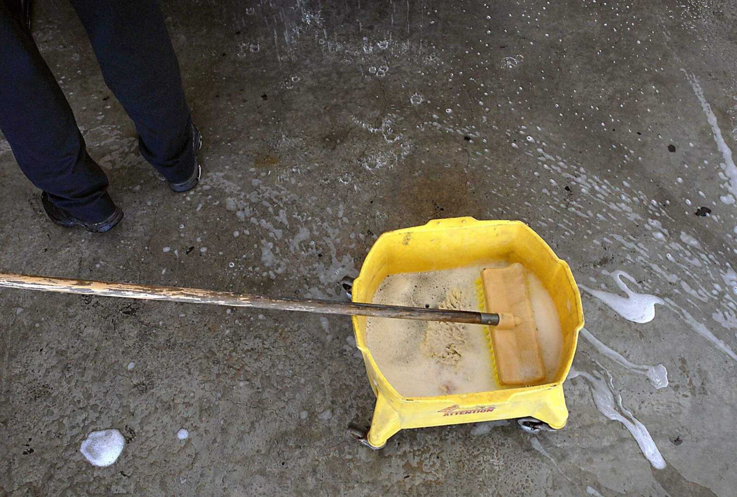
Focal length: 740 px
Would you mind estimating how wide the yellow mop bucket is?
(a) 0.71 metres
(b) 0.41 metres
b
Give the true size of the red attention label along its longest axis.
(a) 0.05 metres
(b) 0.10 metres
b
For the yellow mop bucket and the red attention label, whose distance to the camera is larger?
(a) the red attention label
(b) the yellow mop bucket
b
